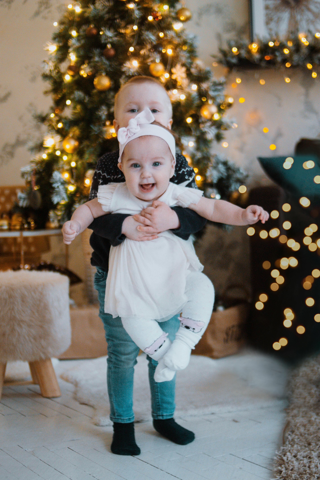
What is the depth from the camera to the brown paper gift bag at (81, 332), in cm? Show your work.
Opposite edges: (83, 306), (83, 358)
Physical span across the line of sight ≈ 18.9 cm
Span in the image = 358 - 306 = 52 px
Focal length ≈ 950 px
Depth = focal length * physical span / span in the image = 950 * 18.9 / 52 = 345.3 cm
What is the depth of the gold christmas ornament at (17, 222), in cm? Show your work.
Opposite edges: (16, 212), (16, 230)
Physical span across the line of sight ≈ 6.8 cm
Span in the image = 230 - 212 = 18 px
Depth = focal length * physical span / span in the image = 950 * 6.8 / 18 = 358.9 cm
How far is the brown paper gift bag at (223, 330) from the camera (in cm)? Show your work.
Opposite edges: (242, 302), (213, 358)
Physical span across the line of sight ≈ 22.5 cm
Span in the image = sqrt((242 - 213)^2 + (358 - 302)^2) = 63 px
Depth = focal length * physical span / span in the image = 950 * 22.5 / 63 = 339.3 cm
